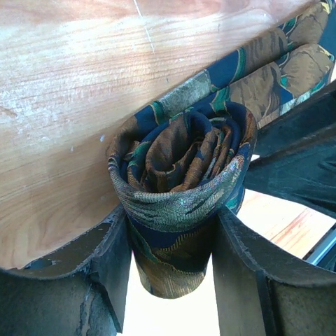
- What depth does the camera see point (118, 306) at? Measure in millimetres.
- The camera sees point (118, 306) at a depth of 89 millimeters.
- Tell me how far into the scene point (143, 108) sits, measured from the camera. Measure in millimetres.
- From the lens, point (143, 108) is about 150 millimeters away.
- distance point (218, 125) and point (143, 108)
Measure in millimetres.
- From point (218, 125) to point (143, 108) it is 37 millimeters.
